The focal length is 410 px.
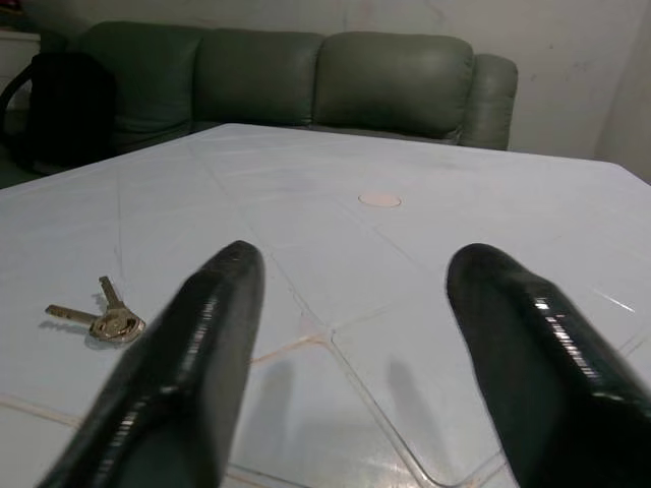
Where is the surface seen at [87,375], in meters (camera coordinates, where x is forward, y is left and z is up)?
(0.203, 0.118, -0.067)

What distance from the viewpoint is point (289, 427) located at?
0.185m

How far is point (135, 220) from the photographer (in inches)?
15.12

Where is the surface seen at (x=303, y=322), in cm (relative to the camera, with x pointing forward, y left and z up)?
(25.4, 1.3, -5.1)

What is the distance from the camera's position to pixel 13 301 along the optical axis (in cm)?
25.6

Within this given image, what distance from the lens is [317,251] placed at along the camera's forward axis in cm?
34.5

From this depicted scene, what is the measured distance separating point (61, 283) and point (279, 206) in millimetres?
217

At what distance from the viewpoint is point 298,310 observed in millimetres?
266

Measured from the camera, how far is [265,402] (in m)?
0.197

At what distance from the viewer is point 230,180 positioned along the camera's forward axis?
51.4 cm

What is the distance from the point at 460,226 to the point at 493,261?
0.345m

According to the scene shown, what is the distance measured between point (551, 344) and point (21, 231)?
0.409 metres

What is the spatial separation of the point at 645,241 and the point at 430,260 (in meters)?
0.250

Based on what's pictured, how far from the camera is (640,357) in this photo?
24.5 cm

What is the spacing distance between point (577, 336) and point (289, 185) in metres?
0.459

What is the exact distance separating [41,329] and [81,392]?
6.4cm

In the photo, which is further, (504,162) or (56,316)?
(504,162)

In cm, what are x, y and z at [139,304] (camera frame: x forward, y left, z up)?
(25.9, 11.7, -4.0)

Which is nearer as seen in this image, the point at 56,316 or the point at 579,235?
the point at 56,316

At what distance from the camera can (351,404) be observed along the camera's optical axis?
199 mm

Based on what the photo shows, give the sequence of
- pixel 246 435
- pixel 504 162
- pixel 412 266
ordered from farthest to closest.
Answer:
pixel 504 162, pixel 412 266, pixel 246 435

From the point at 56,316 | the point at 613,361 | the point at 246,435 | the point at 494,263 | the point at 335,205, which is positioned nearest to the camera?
the point at 613,361

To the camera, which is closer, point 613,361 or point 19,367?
point 613,361
